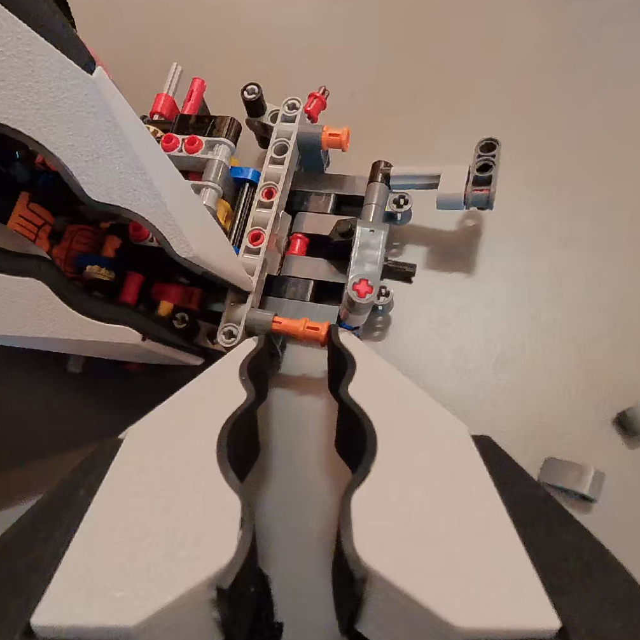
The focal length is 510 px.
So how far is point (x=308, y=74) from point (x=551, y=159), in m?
around 0.102 m
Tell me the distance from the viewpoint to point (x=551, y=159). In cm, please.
around 19.1 cm
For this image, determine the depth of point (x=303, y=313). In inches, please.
around 6.3 in
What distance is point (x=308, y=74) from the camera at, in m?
around 0.225 m
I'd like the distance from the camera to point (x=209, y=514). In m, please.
around 0.074 m
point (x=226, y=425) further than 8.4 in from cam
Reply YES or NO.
NO
